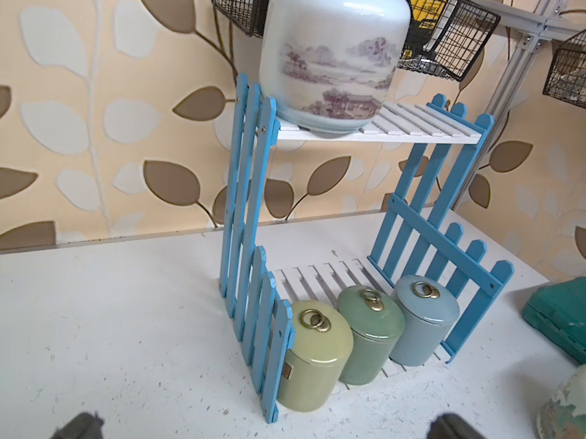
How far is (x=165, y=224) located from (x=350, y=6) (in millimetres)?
476

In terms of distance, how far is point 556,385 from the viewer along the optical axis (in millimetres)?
512

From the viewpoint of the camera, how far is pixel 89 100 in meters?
0.462

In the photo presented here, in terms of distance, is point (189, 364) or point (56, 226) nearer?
point (189, 364)

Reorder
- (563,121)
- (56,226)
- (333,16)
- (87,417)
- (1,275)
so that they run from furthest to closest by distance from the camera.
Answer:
(563,121), (56,226), (1,275), (333,16), (87,417)

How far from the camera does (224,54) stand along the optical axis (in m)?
0.520

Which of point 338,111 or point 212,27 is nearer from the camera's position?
point 338,111

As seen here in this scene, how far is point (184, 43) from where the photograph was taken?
487mm

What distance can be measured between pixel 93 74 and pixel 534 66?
0.895 meters

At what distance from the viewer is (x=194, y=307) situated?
1.554ft

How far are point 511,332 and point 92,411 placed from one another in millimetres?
625

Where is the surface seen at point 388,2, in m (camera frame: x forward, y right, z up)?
(0.272, 0.071, 0.153)

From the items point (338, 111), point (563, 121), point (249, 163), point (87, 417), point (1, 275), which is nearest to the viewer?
point (87, 417)

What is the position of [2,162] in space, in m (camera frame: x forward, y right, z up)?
(0.447, -0.404, 0.074)

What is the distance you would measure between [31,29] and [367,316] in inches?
20.01

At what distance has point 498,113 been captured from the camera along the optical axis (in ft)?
2.837

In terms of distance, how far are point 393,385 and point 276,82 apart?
1.232 ft

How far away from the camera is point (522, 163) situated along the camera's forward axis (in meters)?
0.856

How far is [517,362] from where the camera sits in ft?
1.736

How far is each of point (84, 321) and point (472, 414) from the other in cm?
50.9

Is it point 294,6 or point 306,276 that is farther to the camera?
point 306,276

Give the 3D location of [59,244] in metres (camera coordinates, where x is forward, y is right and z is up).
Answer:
(0.534, -0.388, -0.039)

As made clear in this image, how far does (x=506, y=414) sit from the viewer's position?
0.450m
